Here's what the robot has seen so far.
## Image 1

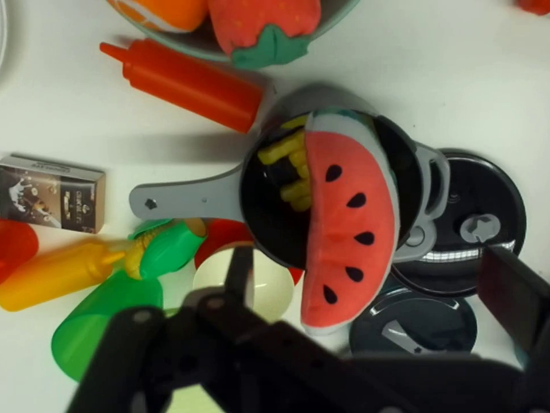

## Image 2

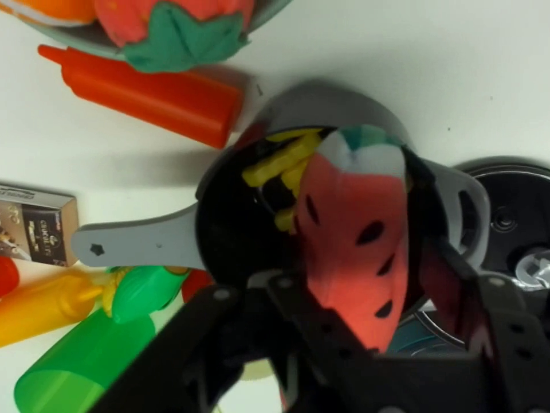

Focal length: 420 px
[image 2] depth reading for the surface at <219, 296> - 11.6 cm
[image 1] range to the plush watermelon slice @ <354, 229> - 21.3 cm
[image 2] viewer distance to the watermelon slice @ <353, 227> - 15.0 cm
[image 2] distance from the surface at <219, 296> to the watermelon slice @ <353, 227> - 5.8 cm
